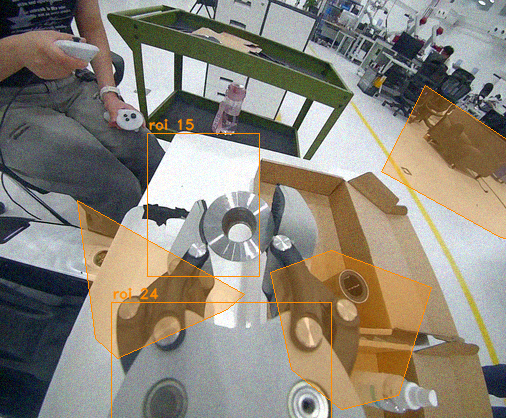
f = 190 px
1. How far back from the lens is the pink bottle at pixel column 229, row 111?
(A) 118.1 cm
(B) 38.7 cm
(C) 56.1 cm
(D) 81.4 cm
(D) 81.4 cm
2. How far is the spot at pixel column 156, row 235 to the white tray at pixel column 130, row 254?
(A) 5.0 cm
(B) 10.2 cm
(A) 5.0 cm
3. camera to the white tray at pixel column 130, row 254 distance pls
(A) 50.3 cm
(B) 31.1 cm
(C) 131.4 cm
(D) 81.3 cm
(B) 31.1 cm
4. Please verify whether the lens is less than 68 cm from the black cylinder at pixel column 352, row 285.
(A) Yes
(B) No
(A) Yes
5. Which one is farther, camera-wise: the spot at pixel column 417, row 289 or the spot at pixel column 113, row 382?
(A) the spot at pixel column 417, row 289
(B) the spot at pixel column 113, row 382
(A) the spot at pixel column 417, row 289
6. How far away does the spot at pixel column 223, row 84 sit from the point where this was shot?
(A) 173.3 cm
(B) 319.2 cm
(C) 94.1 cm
(A) 173.3 cm
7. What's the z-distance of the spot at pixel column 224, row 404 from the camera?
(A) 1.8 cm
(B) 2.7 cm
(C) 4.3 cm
(C) 4.3 cm
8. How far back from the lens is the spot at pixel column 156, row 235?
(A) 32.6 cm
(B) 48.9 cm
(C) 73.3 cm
(A) 32.6 cm
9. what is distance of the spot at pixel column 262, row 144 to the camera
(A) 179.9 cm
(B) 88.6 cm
(B) 88.6 cm
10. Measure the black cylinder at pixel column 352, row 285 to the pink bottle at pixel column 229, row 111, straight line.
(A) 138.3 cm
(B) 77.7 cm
(B) 77.7 cm
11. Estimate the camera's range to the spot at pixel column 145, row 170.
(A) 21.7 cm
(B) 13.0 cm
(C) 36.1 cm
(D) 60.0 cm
(D) 60.0 cm
